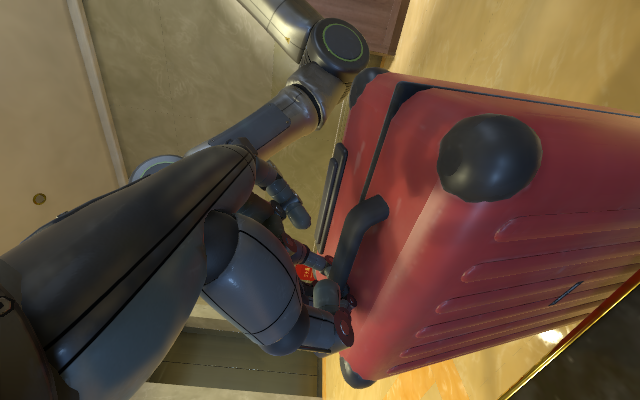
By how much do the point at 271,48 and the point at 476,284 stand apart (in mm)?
2828

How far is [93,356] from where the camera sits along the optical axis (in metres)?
0.047

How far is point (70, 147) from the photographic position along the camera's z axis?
2.466m

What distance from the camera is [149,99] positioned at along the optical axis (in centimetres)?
270.8

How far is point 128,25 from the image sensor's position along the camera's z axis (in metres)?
2.367

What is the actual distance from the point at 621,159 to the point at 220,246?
0.887ft

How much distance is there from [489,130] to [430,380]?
1.144 m

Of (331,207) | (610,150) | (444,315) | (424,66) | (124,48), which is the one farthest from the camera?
(124,48)

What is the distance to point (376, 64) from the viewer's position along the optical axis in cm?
250.2

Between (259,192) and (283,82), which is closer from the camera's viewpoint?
(283,82)

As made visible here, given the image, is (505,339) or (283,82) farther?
(283,82)

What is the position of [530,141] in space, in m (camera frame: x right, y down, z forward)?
(0.116, -0.032, 0.133)

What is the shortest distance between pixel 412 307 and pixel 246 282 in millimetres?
180

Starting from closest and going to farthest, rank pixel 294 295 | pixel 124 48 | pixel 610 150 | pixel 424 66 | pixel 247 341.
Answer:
pixel 294 295 → pixel 610 150 → pixel 424 66 → pixel 124 48 → pixel 247 341

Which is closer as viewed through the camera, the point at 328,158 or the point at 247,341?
the point at 328,158

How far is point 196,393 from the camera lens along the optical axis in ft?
9.040

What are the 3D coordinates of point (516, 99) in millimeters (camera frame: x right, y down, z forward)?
(191, -98, 236)

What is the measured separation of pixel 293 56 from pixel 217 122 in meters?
2.739

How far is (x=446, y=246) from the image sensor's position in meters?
0.173

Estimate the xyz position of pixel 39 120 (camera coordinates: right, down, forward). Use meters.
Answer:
(-2.493, -0.706, 2.151)

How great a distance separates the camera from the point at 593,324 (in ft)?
1.031

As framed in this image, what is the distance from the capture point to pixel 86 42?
237.7 centimetres

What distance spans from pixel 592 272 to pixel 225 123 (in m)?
3.082
